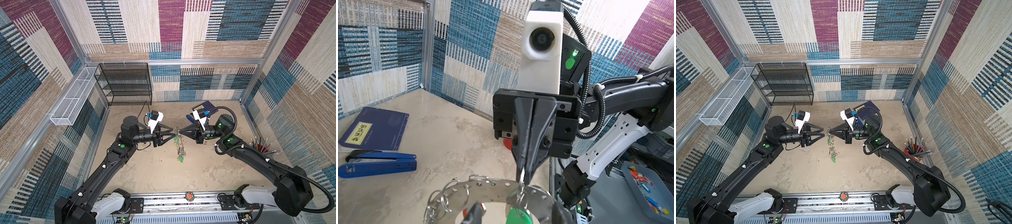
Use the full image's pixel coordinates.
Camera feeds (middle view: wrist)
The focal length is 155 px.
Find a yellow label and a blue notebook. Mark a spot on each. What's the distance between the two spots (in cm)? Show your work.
Yellow label: pixel (359, 132), depth ≈ 45.3 cm
Blue notebook: pixel (380, 124), depth ≈ 50.7 cm
Offset in the image plane ≈ 2.5 cm
Depth offset = 50.7 - 45.3 = 5.4 cm
Total distance = sqrt(offset in the image plane^2 + depth offset^2) = sqrt(2.5^2 + 5.4^2) = 6.0 cm
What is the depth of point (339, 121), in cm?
48.8
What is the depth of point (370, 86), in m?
0.570
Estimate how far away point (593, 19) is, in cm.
56.7
